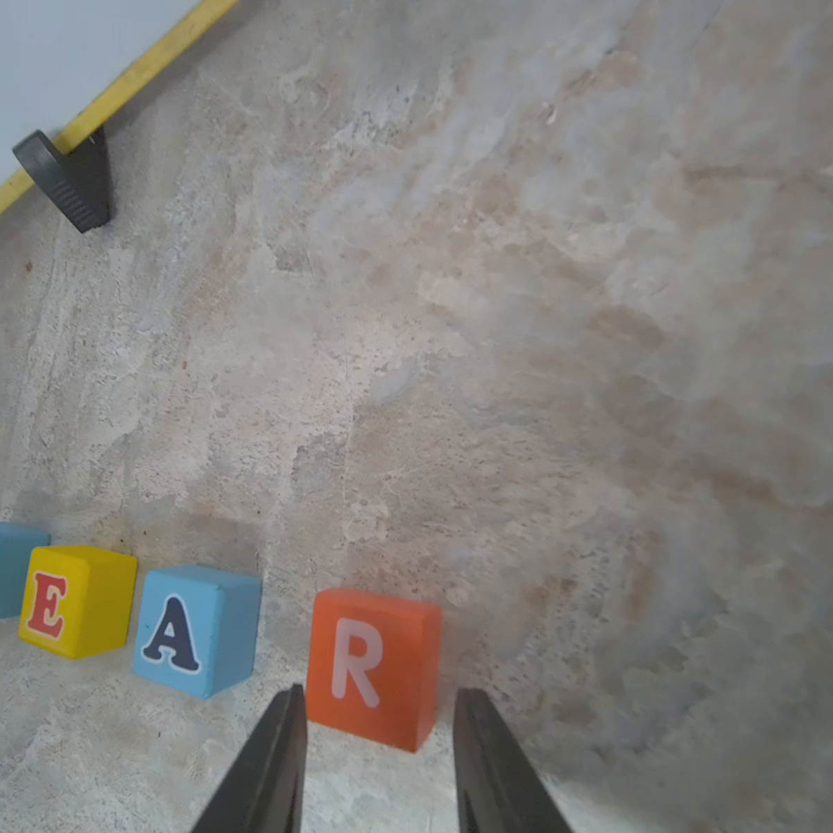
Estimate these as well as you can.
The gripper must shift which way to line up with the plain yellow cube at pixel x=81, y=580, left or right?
Left

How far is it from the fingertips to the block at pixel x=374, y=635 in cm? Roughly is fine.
2 centimeters

